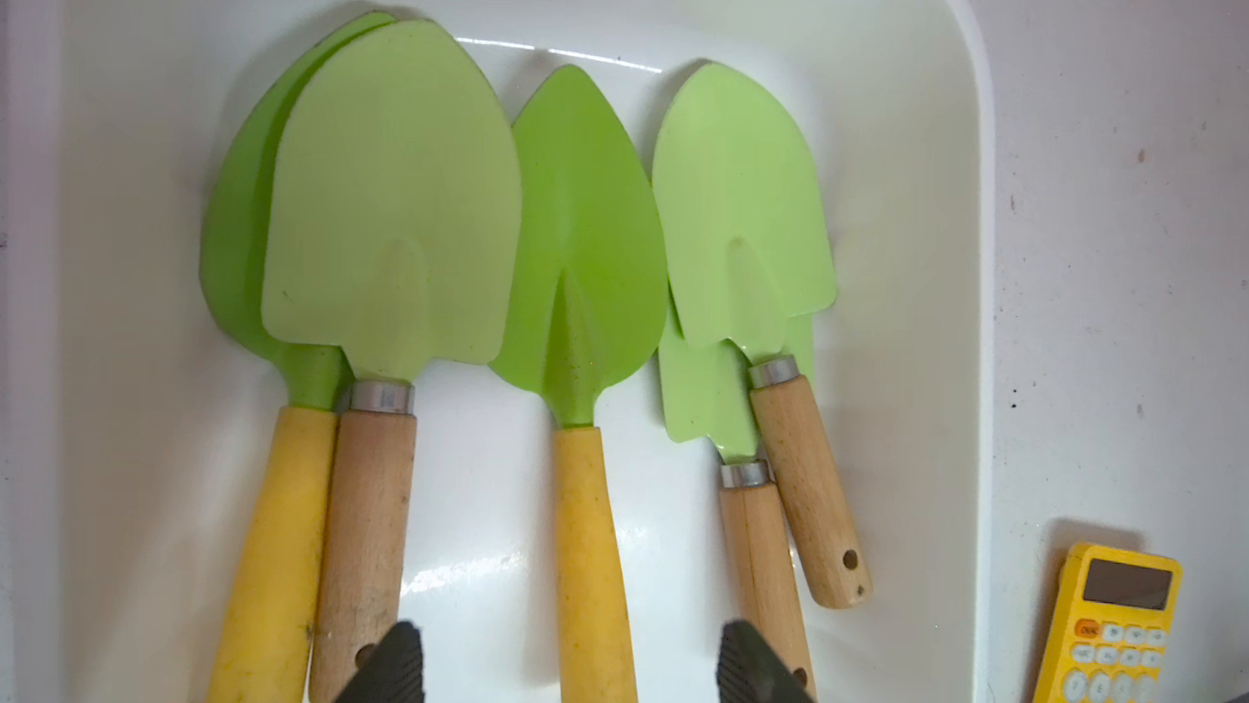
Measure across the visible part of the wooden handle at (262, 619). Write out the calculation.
Real size ≈ 2.1 cm
Edge pixels: (227, 611), (311, 632)
Size in the image = √((311 - 227)² + (632 - 611)²) = 87 px
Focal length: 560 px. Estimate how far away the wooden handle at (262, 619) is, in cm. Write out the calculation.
Distance = focal length · real size / size in the image = 560 · 2.1 / 87 = 13.5 cm
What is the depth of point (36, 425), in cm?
9.9
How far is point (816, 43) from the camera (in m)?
0.200
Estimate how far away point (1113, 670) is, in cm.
29.0
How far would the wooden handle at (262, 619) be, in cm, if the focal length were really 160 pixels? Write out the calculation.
Distance = focal length · real size / size in the image = 160 · 2.1 / 87 = 3.9 cm
